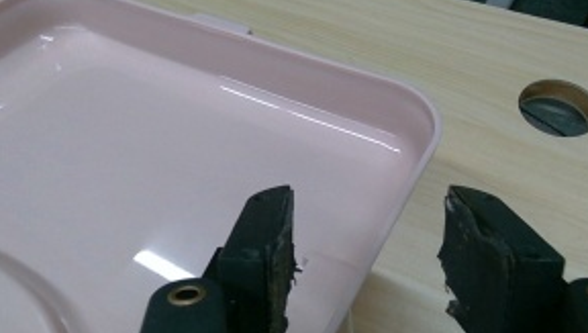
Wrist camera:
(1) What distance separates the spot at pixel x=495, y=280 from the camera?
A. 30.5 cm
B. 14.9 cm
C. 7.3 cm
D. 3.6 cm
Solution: C
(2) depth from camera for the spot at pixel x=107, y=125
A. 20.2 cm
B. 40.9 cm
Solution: A
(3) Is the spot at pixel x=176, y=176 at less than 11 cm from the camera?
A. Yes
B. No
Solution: B
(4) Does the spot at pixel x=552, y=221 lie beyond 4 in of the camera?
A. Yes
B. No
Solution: A
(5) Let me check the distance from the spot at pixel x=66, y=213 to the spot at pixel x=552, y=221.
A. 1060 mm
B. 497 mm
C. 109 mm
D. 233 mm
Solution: D
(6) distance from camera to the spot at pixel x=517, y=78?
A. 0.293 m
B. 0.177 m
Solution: A
